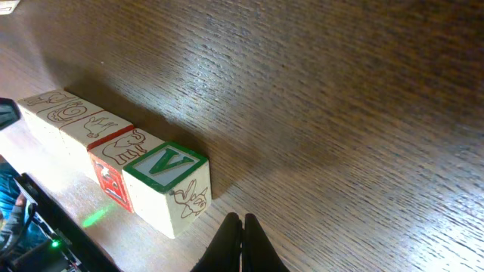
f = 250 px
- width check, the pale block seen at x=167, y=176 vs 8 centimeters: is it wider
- no
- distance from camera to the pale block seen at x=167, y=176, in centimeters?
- The camera is 10.7 centimeters from the pale block seen at x=167, y=176.
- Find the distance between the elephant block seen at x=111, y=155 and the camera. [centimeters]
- Roughly 12.3 centimeters.
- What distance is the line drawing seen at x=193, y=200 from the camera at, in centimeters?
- Roughly 11.7 centimeters from the viewpoint.
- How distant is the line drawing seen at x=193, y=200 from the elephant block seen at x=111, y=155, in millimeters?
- That's roughly 48 millimeters.
